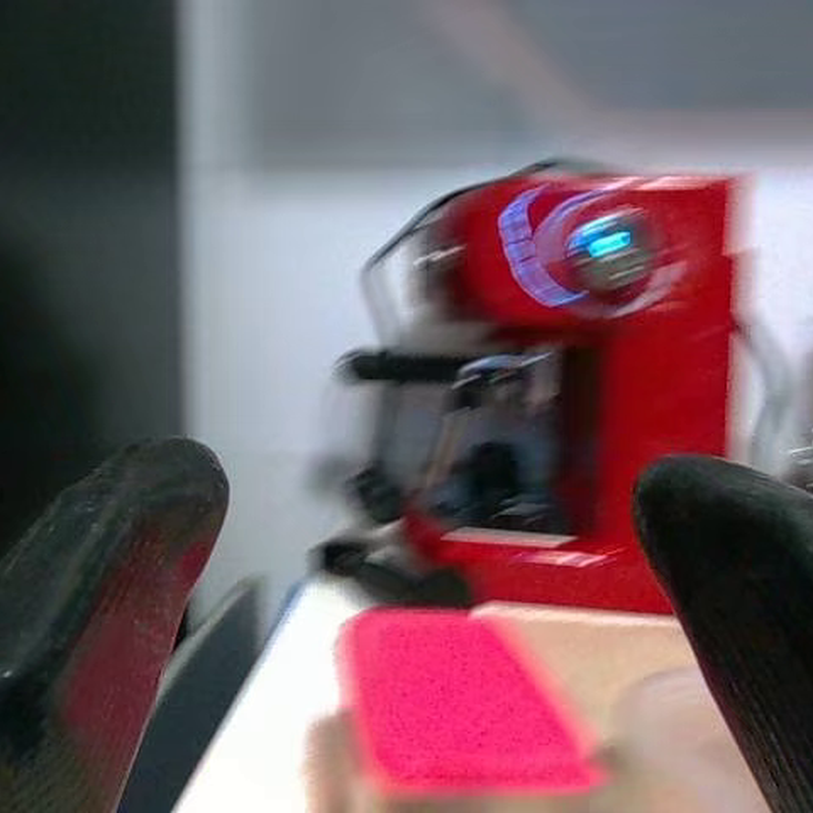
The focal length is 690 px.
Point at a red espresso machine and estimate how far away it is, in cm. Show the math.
Position in the image: (585, 287)
Edges: (526, 599), (551, 171)
Span in pixels = √((551 − 526)² + (599 − 171)²) = 429 px
Actual span ≈ 27.9 cm
Depth = focal length × actual span ÷ span in pixels = 690 × 27.9 ÷ 429 = 44.9 cm
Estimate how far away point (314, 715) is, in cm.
31.1
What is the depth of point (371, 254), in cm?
64.6
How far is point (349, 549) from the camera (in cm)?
50.8
